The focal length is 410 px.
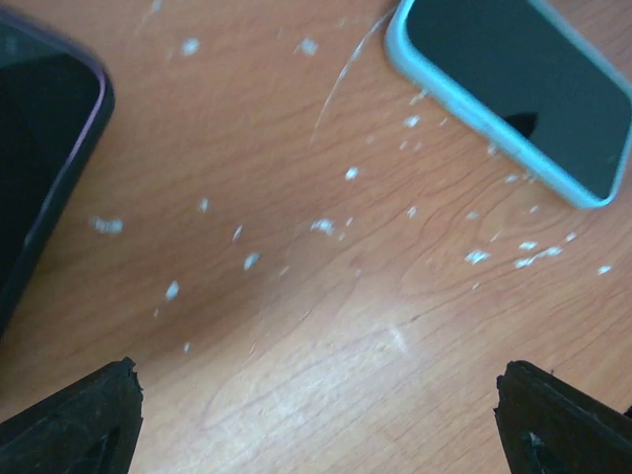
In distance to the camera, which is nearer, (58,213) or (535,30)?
(58,213)

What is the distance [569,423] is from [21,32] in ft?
0.554

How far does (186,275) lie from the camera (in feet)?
0.487

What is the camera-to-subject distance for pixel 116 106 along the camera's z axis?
14.3 centimetres

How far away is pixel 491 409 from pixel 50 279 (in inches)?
7.72

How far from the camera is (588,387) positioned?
0.727 ft

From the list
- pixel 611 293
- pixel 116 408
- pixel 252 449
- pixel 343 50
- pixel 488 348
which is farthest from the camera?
pixel 611 293

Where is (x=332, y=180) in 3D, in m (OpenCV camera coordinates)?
(0.007, -0.024, 0.172)

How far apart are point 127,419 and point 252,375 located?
72 mm

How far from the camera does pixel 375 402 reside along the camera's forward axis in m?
0.174

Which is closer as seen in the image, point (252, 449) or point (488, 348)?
point (252, 449)

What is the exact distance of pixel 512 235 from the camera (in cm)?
20.7

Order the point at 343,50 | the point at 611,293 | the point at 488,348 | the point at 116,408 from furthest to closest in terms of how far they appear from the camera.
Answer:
the point at 611,293, the point at 488,348, the point at 343,50, the point at 116,408

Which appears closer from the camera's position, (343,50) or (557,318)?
(343,50)

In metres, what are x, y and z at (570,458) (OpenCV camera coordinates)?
(0.043, 0.037, 0.068)

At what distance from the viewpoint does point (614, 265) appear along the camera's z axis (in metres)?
0.234

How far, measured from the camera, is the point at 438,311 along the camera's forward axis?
188 mm

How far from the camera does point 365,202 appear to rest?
0.177m

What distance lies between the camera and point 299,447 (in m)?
0.161

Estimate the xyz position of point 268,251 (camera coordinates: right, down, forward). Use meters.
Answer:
(-0.019, 0.006, 0.160)

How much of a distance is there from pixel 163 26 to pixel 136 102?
3.1 cm

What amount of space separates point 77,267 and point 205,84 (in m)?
0.080
